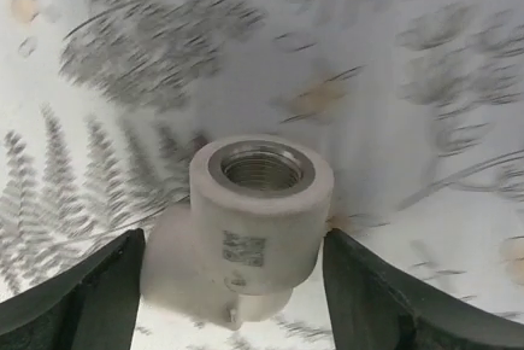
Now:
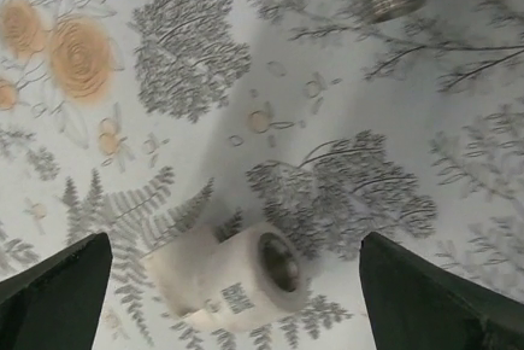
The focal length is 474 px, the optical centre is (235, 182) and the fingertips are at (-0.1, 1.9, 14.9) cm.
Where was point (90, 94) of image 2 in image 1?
out of view
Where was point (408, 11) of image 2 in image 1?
out of view
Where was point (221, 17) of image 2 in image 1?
out of view
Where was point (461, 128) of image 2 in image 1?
out of view
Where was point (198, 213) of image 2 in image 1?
[65, 155]
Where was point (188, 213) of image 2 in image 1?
[58, 164]
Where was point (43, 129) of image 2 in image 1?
out of view
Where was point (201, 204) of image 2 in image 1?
[60, 143]
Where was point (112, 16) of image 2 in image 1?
out of view
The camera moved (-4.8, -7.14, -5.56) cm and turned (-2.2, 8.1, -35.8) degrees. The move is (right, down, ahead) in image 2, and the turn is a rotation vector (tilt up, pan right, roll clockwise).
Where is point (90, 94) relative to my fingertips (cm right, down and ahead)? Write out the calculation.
Match in image 1: out of view, so can't triangulate
Depth ≈ 22.8 cm
Right of the camera = (x − centre x) × depth / focal length = (90 − 235) × 22.8 / 474 = -7.0 cm
Down from the camera = (y − centre y) × depth / focal length = (94 − 182) × 22.8 / 474 = -4.2 cm
Offset = (right, down, depth) − fingertips = (-7.0, -4.2, 22.8) − (-0.1, 1.9, 14.9) = (-6.9, -6.1, 7.9) cm
Between the fingers? no
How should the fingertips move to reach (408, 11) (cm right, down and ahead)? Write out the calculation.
Match in image 1: out of view, so can't triangulate
Depth ≈ 14.8 cm
Right of the camera = (x − centre x) × depth / focal length = (408 − 235) × 14.8 / 474 = 5.4 cm
Down from the camera = (y − centre y) × depth / focal length = (11 − 182) × 14.8 / 474 = -5.3 cm
Offset = (right, down, depth) − fingertips = (5.4, -5.3, 14.8) − (-0.1, 1.9, 14.9) = (5.5, -7.2, -0.1) cm
Between the fingers? no
